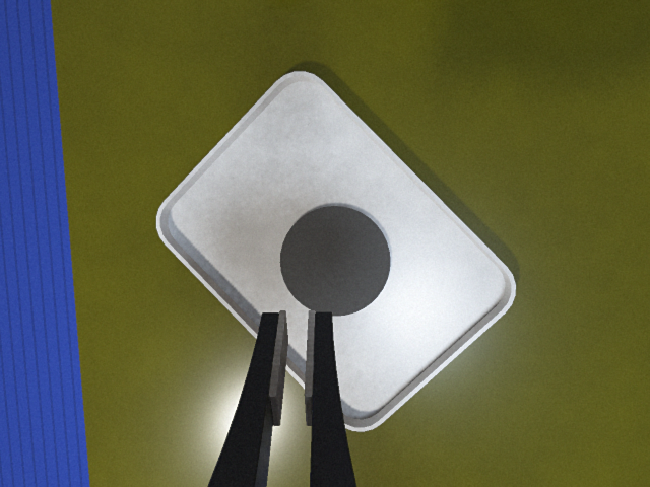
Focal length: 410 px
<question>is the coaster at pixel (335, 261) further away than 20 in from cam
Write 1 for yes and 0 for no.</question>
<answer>0</answer>
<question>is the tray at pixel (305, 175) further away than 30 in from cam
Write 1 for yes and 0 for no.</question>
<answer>0</answer>
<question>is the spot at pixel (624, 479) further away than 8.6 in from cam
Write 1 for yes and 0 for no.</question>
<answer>1</answer>
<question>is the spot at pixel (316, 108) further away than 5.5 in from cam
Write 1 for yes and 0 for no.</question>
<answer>1</answer>
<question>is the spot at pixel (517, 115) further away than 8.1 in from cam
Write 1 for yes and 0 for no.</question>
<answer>1</answer>
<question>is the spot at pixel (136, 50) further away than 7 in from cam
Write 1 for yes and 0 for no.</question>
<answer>1</answer>
